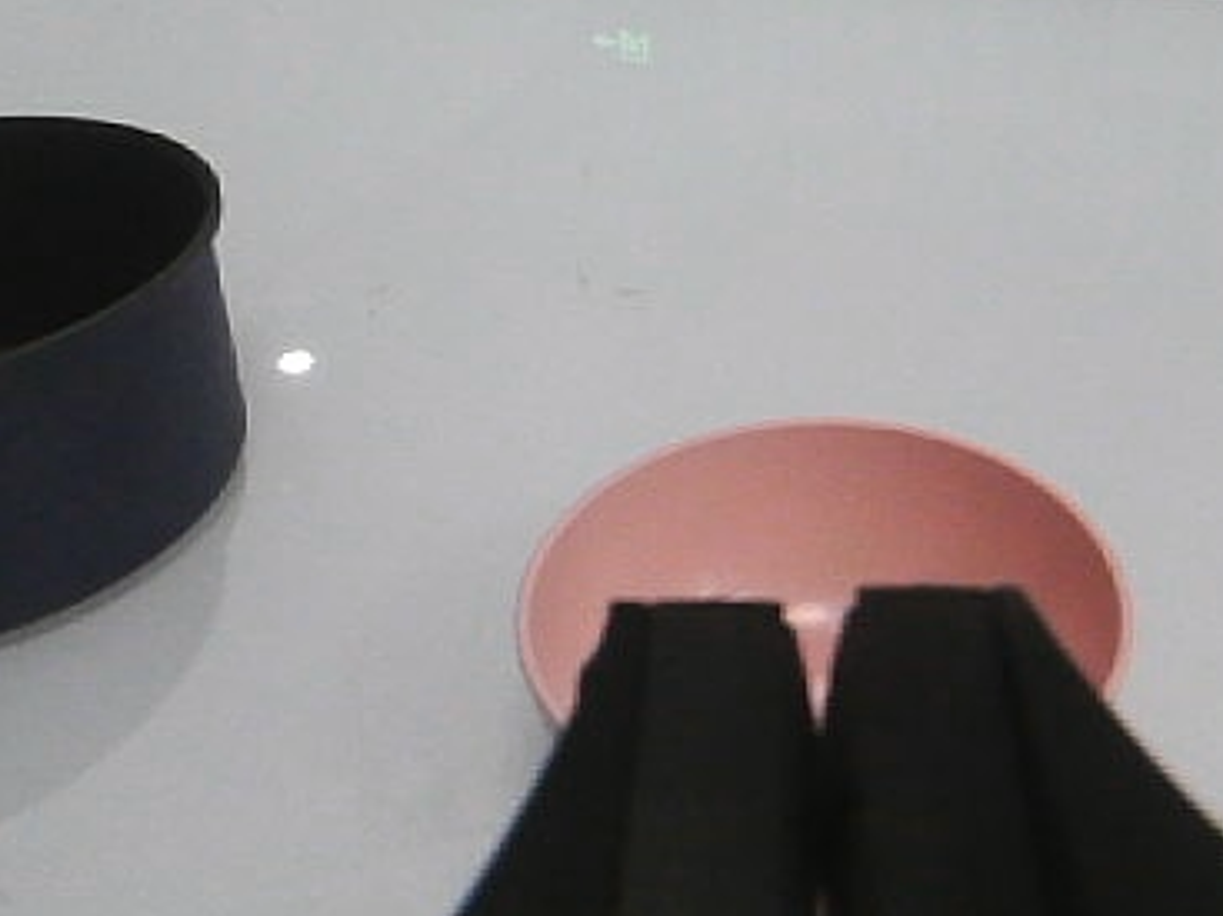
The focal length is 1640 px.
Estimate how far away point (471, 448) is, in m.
0.52
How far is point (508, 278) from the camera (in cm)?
61.3
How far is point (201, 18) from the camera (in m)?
0.86
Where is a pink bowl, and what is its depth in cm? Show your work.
Position in the image: (824, 514)
Endpoints: (525, 578), (1111, 550)
Span in the image = sqrt((1111 - 525)**2 + (578 - 550)**2) = 587 px
Physical span ~ 13.9 cm
Distance from the camera = focal length * physical span / span in the image = 1640 * 13.9 / 587 = 38.8 cm
